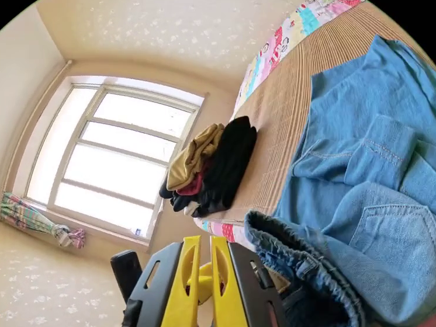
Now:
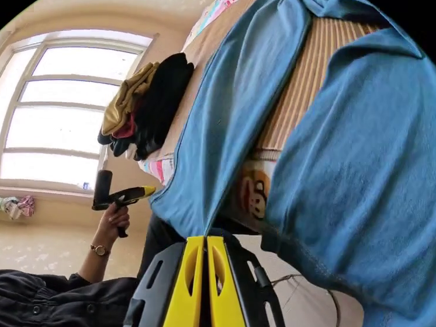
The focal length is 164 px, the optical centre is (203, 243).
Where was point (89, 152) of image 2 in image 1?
[145, 201]
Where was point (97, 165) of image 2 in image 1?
[152, 215]
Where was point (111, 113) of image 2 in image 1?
[177, 170]
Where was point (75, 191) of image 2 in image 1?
[127, 235]
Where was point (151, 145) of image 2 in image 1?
[216, 206]
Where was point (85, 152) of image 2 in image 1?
[141, 201]
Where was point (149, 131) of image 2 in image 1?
[217, 193]
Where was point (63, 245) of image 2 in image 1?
[108, 284]
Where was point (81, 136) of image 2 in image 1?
[139, 185]
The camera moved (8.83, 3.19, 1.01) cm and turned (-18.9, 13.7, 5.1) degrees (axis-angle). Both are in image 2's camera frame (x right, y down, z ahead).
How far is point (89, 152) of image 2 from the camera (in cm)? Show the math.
Same point in image 1: (145, 201)
Lens distortion: too large to triangulate
Depth by eye ≈ 137.0 cm
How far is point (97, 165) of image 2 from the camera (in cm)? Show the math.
Same point in image 1: (152, 215)
Lens distortion: too large to triangulate
Depth by eye ≈ 145.3 cm
